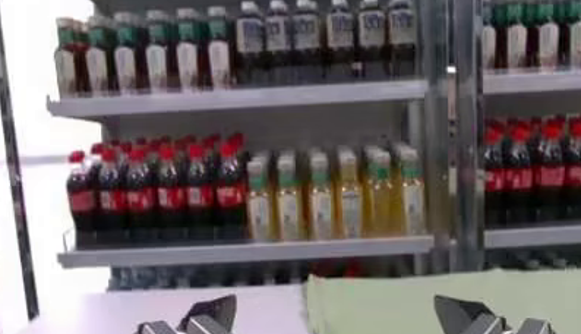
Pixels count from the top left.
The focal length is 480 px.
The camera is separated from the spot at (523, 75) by 1.092 metres.
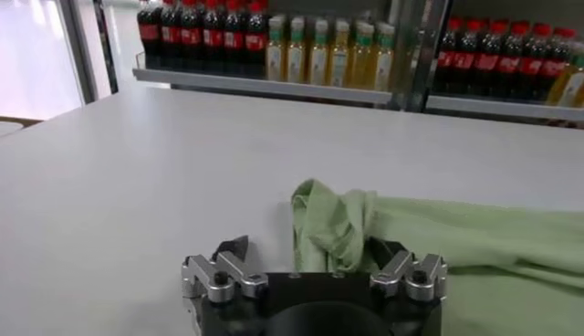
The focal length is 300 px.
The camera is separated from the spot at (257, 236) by 0.244 metres.
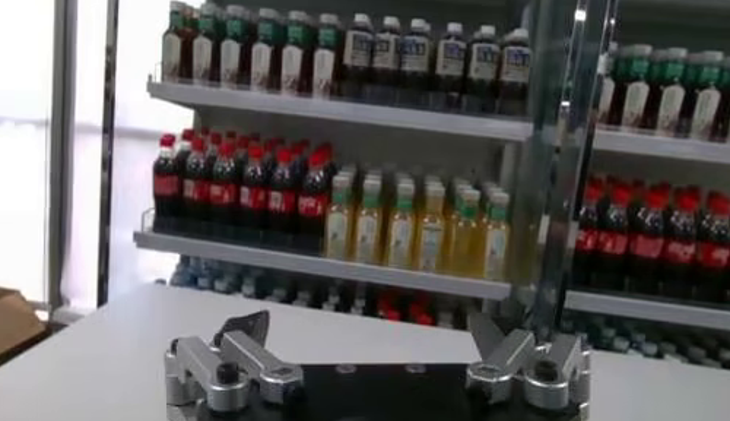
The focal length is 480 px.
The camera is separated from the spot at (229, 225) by 1.137 metres.
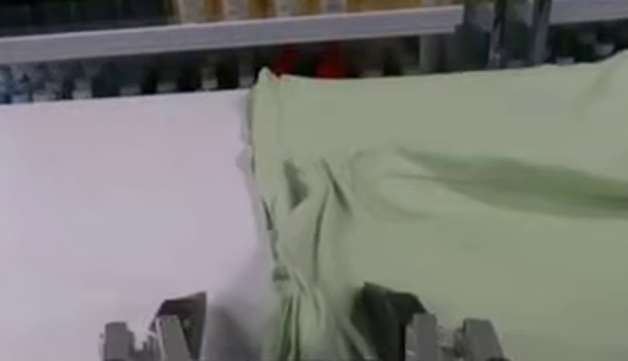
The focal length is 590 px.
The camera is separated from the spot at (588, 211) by 0.300 metres.
